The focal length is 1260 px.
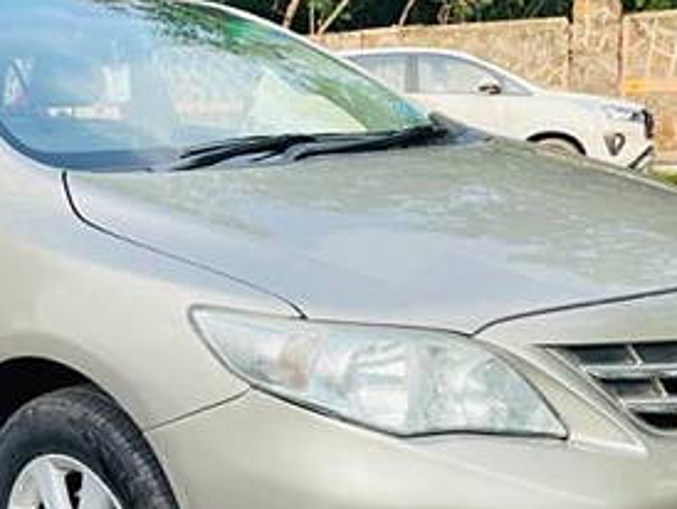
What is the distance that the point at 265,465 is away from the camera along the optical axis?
2138 millimetres

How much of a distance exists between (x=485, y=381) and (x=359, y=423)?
0.23 m

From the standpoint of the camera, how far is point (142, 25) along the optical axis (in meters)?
3.56

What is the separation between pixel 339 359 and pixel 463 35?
14.0 m

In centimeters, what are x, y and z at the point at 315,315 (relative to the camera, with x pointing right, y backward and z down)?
(-4, -220, 11)

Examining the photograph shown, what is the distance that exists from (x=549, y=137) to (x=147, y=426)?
10246mm

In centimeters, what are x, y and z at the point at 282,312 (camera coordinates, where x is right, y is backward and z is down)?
(-10, -222, 10)

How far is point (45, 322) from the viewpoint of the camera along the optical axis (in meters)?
2.48

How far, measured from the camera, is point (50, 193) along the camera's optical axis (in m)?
2.64

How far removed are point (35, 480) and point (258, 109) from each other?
48.2 inches

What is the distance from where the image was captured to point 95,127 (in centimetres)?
298

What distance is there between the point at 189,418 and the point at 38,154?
0.86m

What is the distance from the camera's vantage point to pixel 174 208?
2.55m

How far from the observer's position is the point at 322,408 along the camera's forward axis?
7.01 ft

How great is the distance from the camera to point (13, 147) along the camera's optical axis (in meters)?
2.79

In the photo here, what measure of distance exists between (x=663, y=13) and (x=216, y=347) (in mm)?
13923

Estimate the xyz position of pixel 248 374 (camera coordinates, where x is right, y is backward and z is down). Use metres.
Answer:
(-0.16, -2.19, 0.21)

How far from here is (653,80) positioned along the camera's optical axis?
607 inches
